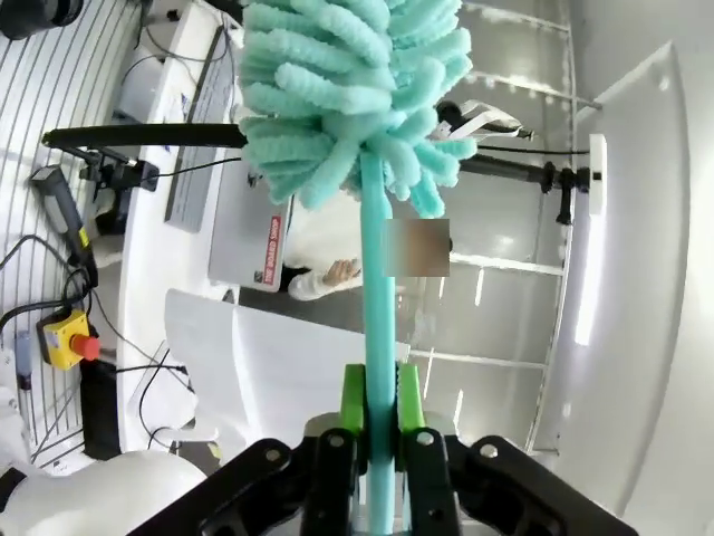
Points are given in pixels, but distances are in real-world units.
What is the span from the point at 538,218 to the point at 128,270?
2386 mm

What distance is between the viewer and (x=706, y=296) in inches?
49.26

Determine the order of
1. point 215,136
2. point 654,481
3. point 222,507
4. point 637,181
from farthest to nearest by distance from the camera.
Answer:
point 637,181 > point 654,481 > point 215,136 > point 222,507

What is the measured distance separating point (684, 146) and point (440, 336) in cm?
178.4

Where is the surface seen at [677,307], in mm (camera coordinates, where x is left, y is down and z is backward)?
(-1472, 154, -1449)

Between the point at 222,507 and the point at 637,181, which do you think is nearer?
the point at 222,507

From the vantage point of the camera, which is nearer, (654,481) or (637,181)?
(654,481)

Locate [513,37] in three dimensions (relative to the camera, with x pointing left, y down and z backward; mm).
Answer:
(-1073, -1640, -2323)

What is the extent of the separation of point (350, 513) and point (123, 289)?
2.090 ft

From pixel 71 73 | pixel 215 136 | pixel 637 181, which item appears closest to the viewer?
pixel 215 136

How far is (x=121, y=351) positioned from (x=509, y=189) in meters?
2.343

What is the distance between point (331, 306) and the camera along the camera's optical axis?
91.41 inches

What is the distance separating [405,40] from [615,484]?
2328mm

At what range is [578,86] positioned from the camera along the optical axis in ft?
7.732

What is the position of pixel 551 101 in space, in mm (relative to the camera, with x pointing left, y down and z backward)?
(-1309, -1176, -2358)

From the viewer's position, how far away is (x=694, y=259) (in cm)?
134.9

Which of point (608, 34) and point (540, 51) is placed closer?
point (608, 34)

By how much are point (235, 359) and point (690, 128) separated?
2069 mm

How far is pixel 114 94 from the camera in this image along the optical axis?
0.584m

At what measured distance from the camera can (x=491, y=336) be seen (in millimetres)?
2435

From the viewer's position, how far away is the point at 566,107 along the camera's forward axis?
92.81 inches

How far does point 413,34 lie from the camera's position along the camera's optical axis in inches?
4.37

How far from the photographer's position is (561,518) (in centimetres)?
7.4
